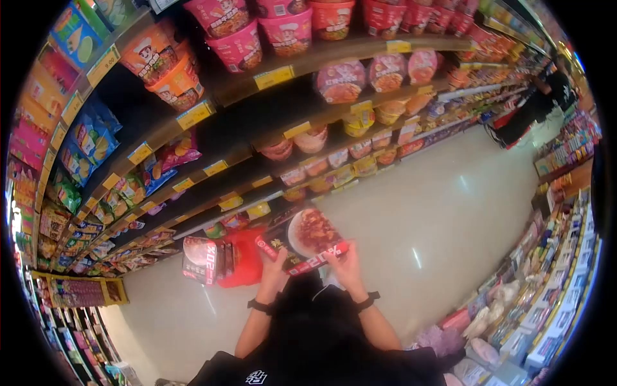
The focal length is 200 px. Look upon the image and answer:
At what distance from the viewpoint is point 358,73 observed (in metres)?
0.523

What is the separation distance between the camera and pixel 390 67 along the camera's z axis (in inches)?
20.67

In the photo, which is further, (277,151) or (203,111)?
(277,151)

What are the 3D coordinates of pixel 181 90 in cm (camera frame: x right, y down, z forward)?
(-26.1, -20.6, 31.3)

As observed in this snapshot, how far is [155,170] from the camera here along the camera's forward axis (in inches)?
22.18

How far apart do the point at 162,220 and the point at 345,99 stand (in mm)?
1106

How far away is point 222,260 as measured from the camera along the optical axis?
70.1 cm

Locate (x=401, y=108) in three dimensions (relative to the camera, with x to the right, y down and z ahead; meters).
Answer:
(0.429, -0.364, 0.769)

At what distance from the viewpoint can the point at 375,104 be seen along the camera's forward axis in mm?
712

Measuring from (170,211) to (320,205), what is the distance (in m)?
1.047

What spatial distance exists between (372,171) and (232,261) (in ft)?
3.678

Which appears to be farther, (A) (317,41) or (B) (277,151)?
(B) (277,151)

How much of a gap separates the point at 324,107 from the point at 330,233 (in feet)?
1.445

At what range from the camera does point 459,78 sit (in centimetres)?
63.6

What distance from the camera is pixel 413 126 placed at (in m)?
1.035

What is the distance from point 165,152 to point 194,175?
145 mm

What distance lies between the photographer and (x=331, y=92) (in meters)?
0.574

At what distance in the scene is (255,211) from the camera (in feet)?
4.280

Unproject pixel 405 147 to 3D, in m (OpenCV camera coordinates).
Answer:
(0.742, -0.306, 1.323)

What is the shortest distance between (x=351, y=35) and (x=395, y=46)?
0.124m
